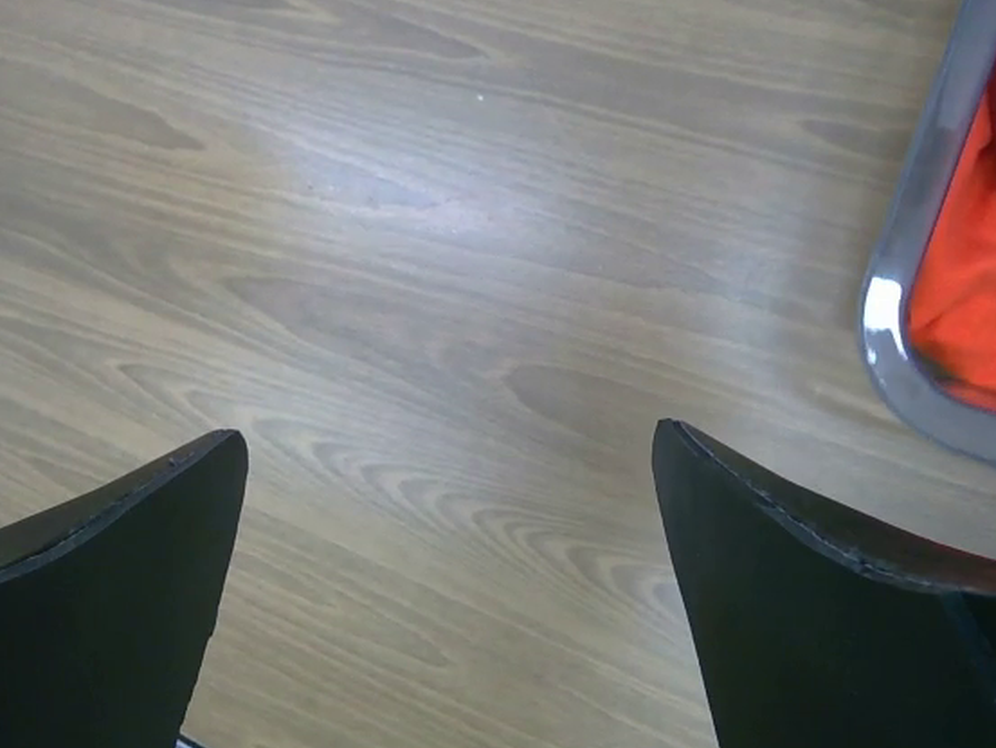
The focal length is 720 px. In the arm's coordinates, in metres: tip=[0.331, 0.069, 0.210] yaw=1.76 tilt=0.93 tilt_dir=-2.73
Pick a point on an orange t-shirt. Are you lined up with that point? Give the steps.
Orange t-shirt: pixel (973, 280)
Where the gripper would land, going straight down: (576, 397)
Error right in the image ≈ 0.144 m
Error up in the image ≈ 0.043 m
Image right, in the arm's axes = (cos(yaw), sin(yaw)) = (cos(1.76), sin(1.76)) = (-0.188, 0.982)
Image up, in the arm's axes = (-sin(yaw), cos(yaw)) = (-0.982, -0.188)
Move = error right × image right + error up × image up = 0.144 × (-0.188, 0.982) + 0.043 × (-0.982, -0.188) = (-0.069, 0.133) m
Target = tip + move = (0.331, 0.069) + (-0.069, 0.133) = (0.262, 0.202) m
Length of the move = √((-0.069)² + 0.133²) = 0.150 m
Lined up (within 0.02 m)? 0.150 ≥ 0.02, so no
